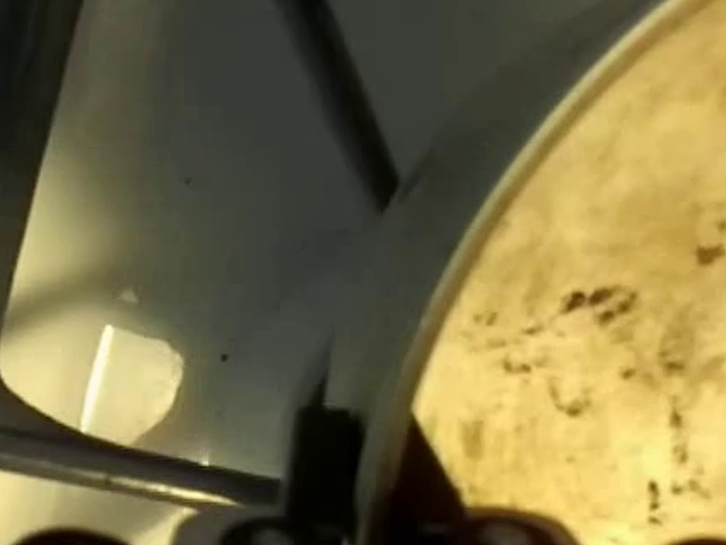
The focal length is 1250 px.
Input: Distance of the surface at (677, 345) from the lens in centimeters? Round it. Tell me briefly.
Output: Approximately 21 cm.
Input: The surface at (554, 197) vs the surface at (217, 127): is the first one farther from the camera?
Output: no
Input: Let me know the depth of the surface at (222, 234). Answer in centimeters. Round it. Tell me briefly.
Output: The camera is 25 cm from the surface at (222, 234).
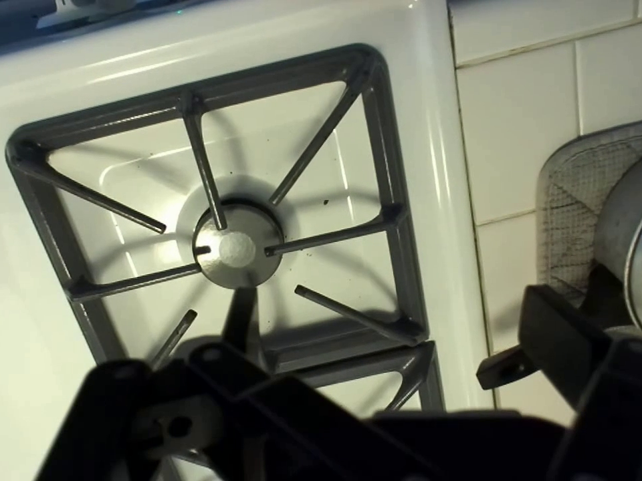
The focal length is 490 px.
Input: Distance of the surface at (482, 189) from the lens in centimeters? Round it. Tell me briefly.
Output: Approximately 36 cm.
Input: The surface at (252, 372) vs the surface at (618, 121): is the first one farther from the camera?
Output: no
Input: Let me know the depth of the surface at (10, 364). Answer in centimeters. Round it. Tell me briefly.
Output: The camera is 39 cm from the surface at (10, 364).
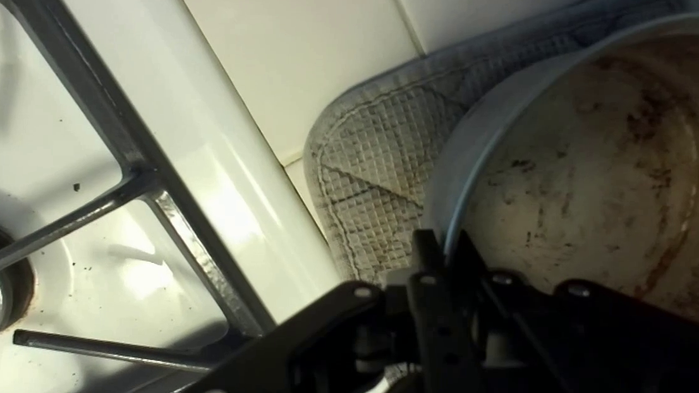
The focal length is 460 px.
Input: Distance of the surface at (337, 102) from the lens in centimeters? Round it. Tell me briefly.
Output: Approximately 21 cm.
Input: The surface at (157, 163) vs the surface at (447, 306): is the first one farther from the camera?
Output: yes
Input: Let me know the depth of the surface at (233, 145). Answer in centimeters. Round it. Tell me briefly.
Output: The camera is 22 cm from the surface at (233, 145).
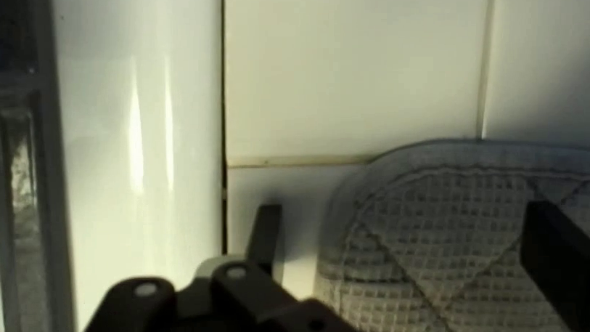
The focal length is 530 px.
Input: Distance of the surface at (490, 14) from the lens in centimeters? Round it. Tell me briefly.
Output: Approximately 16 cm.
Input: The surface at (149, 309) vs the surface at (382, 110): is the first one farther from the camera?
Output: no
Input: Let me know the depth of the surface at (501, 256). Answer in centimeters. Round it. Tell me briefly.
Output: The camera is 17 cm from the surface at (501, 256).
